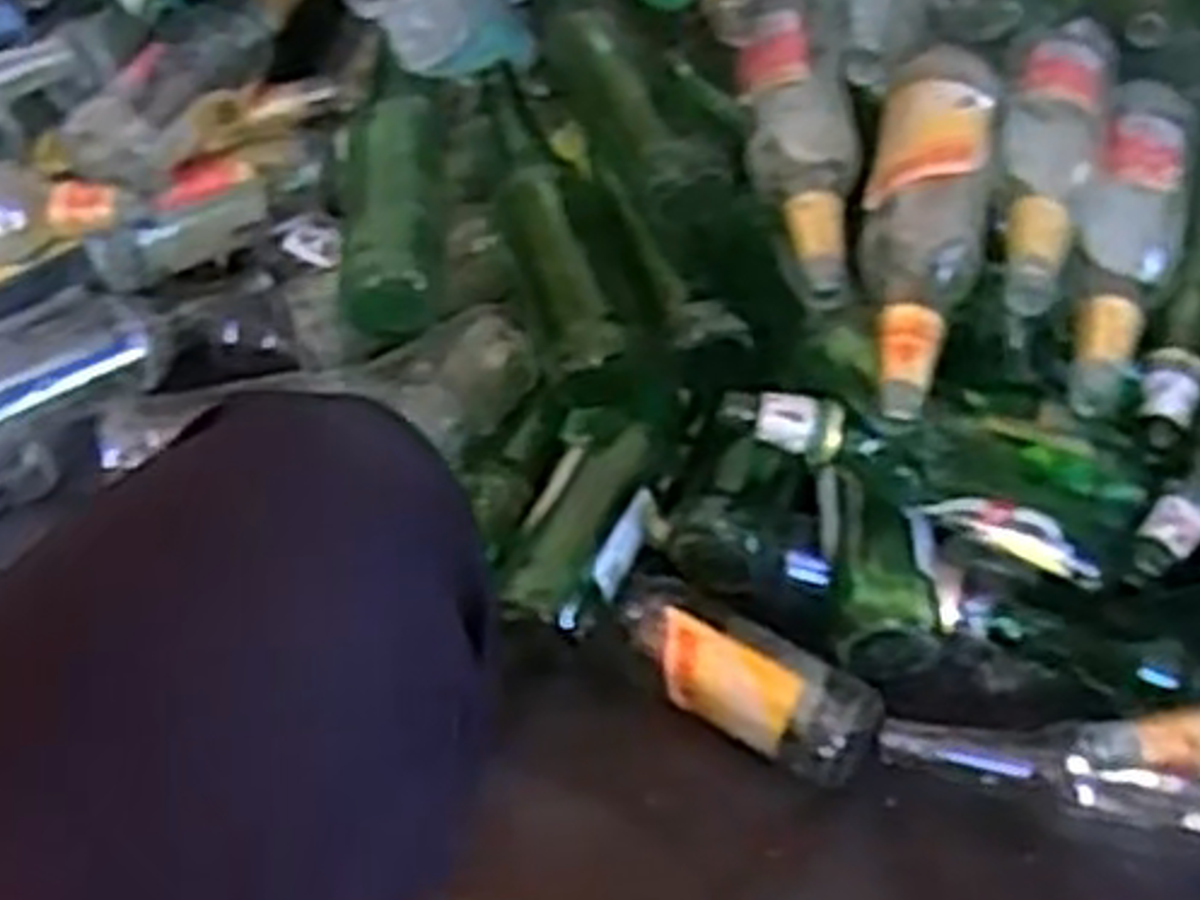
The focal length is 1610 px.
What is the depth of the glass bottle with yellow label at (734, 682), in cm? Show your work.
Opposite edges: (618, 613), (870, 751)
Physical span ≈ 17.7 cm
Span in the image = √((870 − 618)² + (751 − 613)²) = 287 px
Depth = focal length × physical span / span in the image = 1610 × 17.7 / 287 = 99.3 cm
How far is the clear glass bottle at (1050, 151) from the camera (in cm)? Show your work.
Opposite edges: (1076, 19), (1018, 318)
Physical span ≈ 18.5 cm
Span in the image = √((1076 − 1018)² + (318 − 19)²) = 305 px
Depth = focal length × physical span / span in the image = 1610 × 18.5 / 305 = 97.7 cm
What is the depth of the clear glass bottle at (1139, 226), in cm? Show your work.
Opposite edges: (1150, 78), (1101, 413)
Physical span ≈ 21.0 cm
Span in the image = √((1150 − 1101)² + (413 − 78)²) = 339 px
Depth = focal length × physical span / span in the image = 1610 × 21.0 / 339 = 99.7 cm
